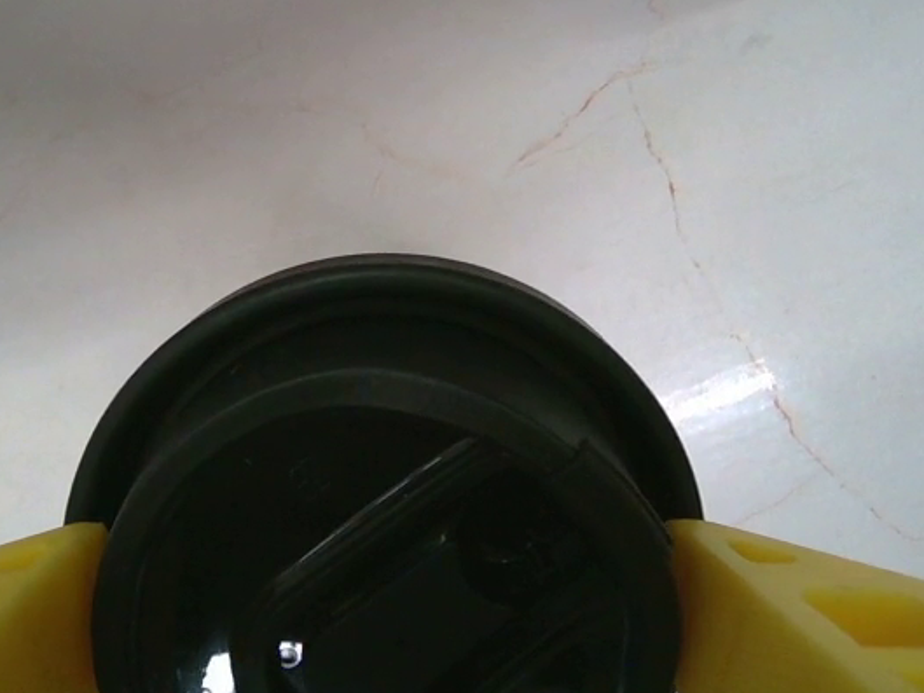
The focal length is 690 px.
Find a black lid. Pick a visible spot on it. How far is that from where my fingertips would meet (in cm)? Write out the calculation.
Where the fingertips would meet: pixel (384, 558), depth ≈ 9.4 cm
Black lid: pixel (385, 487), depth ≈ 8.1 cm
Ahead = object depth - fingertip depth = 8.1 - 9.4 = -1.3 cm
Right of the fingertips ≈ 0.0 cm
Down from the fingertips ≈ -1.3 cm
Straight-line distance = √(ahead² + right² + down²) = √((-1.3)² + 0.0² + (-1.3)²) = 1.8 cm
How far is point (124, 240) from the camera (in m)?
0.20
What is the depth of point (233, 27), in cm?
18.9
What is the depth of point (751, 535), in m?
0.09
